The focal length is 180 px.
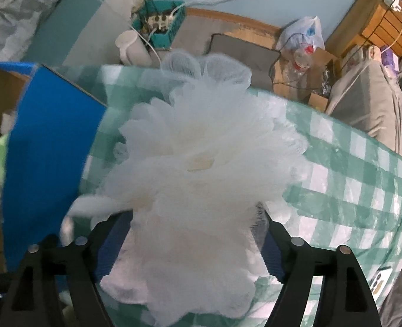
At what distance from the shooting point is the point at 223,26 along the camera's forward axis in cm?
89.9

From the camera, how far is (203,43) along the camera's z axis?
0.90m

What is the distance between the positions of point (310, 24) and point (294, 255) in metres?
1.02

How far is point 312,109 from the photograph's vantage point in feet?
0.57

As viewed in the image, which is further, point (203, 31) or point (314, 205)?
point (203, 31)

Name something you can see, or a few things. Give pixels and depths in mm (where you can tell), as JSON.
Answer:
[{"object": "checked cloth", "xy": [360, 190]}, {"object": "slatted wooden headboard", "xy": [380, 28]}, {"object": "tied plastic bag", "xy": [304, 34], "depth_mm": 628}, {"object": "teal basket", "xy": [163, 25], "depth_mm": 817}]

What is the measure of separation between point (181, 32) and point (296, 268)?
47.53 inches

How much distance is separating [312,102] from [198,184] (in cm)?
87.6

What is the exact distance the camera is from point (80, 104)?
137mm

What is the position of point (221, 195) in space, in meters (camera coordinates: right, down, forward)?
(0.011, 0.017, 0.095)

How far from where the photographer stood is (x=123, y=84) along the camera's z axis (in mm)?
184

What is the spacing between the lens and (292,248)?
68 mm

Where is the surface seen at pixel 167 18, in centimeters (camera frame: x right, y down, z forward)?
(-18.5, -86.1, 81.9)

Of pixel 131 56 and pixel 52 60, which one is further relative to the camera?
pixel 131 56

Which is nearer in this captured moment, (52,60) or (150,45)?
(52,60)

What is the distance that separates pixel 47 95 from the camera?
0.10 m

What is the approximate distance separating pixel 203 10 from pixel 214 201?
1231 mm

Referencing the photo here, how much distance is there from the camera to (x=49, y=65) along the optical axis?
0.43 metres
